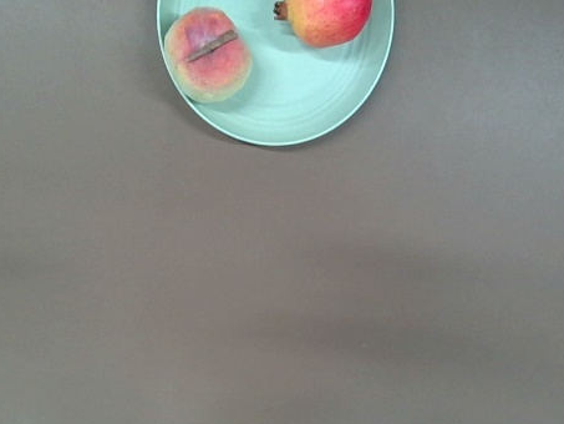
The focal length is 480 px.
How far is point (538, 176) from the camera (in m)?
0.536
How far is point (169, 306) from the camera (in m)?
0.568
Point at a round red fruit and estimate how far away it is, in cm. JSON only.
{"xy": [329, 4], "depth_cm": 40.7}
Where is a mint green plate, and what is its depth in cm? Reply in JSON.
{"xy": [279, 95], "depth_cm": 49.4}
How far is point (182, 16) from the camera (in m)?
0.423
